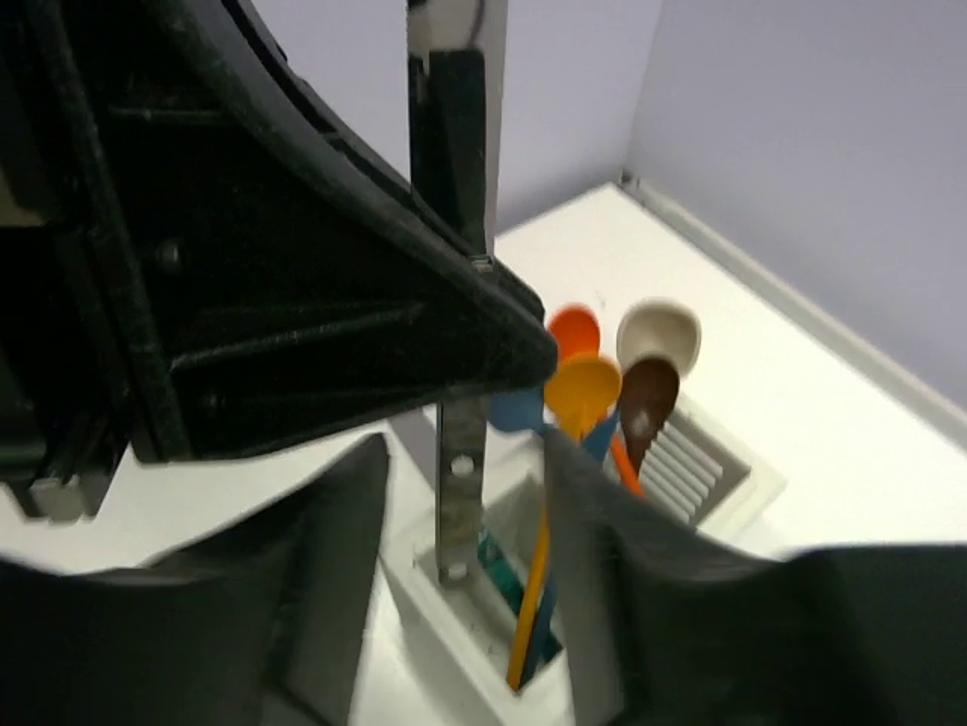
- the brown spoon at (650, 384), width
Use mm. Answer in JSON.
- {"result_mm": 28}
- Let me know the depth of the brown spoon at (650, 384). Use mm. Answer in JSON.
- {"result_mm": 323}
